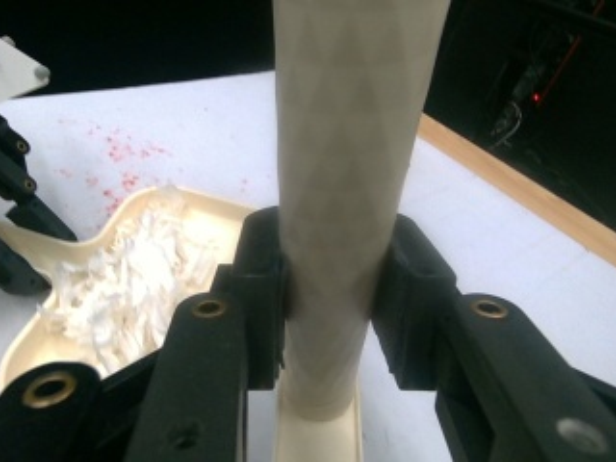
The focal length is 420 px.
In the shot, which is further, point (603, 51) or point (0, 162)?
point (603, 51)

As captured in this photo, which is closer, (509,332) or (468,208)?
(509,332)

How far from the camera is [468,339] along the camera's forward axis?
0.065m

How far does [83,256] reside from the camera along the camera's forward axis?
244mm

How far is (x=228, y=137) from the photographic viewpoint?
397 millimetres

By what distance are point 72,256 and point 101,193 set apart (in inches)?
3.03

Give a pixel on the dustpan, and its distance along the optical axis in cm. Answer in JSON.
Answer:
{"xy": [37, 337], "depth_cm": 20.4}

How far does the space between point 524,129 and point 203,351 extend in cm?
203.7

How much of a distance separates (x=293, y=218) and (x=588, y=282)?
1.139ft

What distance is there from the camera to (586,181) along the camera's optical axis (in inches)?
65.27

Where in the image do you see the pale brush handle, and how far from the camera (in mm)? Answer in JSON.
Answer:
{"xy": [347, 174], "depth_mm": 70}

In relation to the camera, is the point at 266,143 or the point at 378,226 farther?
the point at 266,143

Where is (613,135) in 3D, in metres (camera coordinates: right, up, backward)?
(1.100, 0.345, -1.544)

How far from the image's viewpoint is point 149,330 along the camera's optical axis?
8.65 inches

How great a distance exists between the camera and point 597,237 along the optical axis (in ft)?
1.401

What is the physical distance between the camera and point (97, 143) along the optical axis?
13.75 inches

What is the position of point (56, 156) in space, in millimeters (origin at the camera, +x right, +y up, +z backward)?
(-201, 59, -325)

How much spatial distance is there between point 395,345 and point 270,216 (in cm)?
4.2

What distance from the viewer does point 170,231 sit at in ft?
0.907
